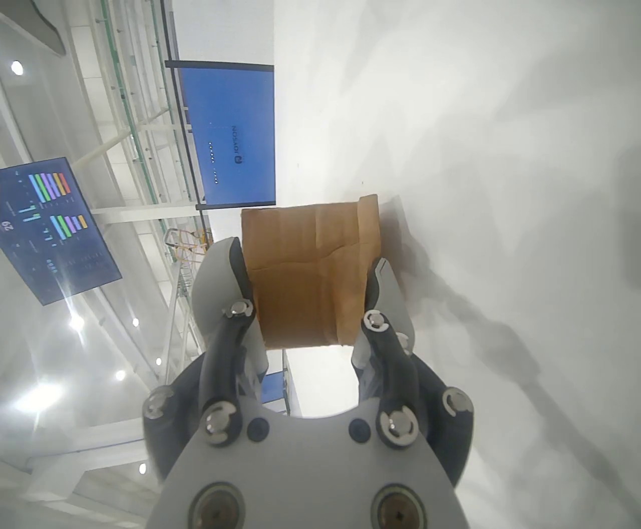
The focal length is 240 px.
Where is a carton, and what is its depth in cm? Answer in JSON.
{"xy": [306, 261], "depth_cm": 13.2}
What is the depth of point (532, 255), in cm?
7.7
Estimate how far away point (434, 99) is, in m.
0.107
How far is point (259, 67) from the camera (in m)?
2.487
